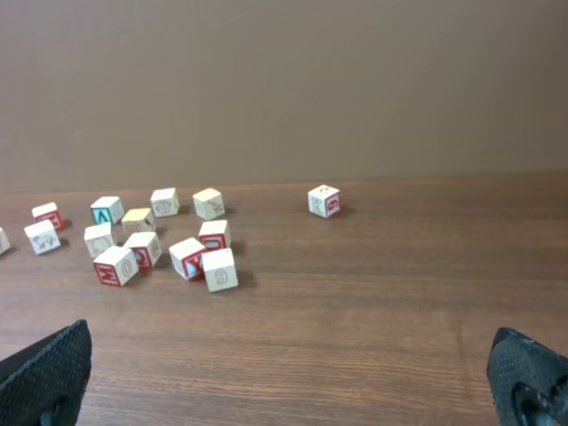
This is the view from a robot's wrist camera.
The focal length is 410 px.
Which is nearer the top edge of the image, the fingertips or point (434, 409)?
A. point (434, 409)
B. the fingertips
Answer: B
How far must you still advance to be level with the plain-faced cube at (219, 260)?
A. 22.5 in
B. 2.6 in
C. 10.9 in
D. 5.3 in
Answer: C
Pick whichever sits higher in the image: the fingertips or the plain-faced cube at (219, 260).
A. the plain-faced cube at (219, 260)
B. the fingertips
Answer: A
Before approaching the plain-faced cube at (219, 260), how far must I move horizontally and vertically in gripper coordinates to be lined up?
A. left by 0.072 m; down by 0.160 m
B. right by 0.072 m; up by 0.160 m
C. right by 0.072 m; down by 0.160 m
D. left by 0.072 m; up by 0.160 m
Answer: A
